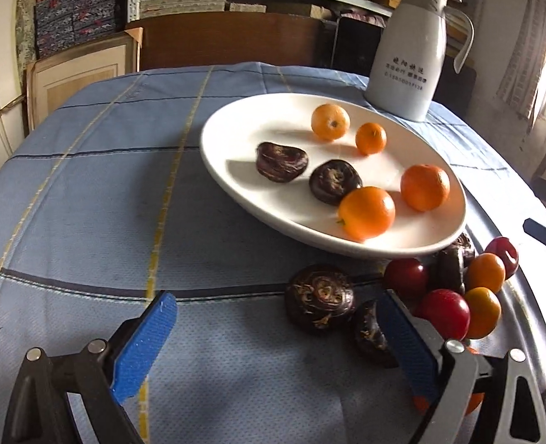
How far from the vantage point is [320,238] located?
0.133 m

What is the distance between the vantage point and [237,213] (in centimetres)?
19.2

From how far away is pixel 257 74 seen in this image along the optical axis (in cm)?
47.3

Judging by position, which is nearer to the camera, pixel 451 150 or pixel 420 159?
pixel 420 159

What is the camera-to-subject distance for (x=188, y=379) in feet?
0.351

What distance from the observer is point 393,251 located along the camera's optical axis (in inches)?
5.16

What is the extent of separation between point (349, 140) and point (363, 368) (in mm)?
249

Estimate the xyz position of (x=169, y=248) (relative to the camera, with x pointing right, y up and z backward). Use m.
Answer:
(-0.071, -0.018, -0.163)

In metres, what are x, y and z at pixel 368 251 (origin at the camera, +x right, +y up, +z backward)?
(0.052, -0.016, -0.131)

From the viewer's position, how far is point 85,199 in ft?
0.601

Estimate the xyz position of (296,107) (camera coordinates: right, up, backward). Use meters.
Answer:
(0.030, 0.144, -0.299)

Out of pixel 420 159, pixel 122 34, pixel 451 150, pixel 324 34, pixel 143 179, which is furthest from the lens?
pixel 324 34

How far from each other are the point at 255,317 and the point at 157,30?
1206 millimetres

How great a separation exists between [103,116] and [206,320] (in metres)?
0.344

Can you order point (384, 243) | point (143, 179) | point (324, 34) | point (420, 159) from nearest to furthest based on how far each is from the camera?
point (384, 243)
point (143, 179)
point (420, 159)
point (324, 34)

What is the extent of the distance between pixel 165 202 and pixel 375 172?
204 mm

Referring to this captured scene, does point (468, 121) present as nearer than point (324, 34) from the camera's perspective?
No

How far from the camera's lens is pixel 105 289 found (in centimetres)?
13.4

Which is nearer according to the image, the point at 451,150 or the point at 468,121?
the point at 451,150

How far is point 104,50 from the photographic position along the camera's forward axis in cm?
72.6

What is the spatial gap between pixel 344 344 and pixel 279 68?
0.589 metres

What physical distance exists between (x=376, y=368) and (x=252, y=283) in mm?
91

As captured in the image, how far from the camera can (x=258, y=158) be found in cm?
19.8
